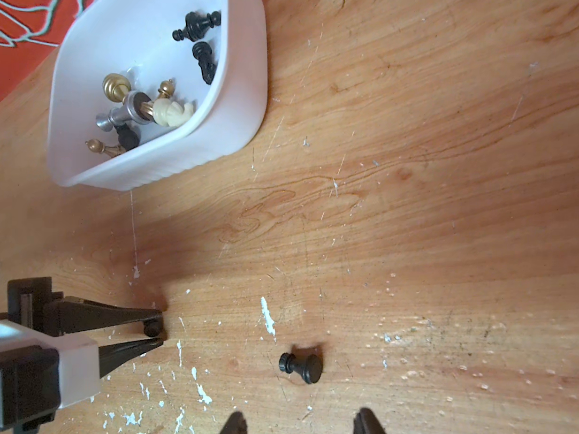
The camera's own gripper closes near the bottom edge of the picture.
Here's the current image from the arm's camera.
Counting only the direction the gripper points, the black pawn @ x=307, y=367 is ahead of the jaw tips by 88 mm.
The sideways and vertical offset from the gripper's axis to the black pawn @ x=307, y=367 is 2 mm to the right and 67 mm down.
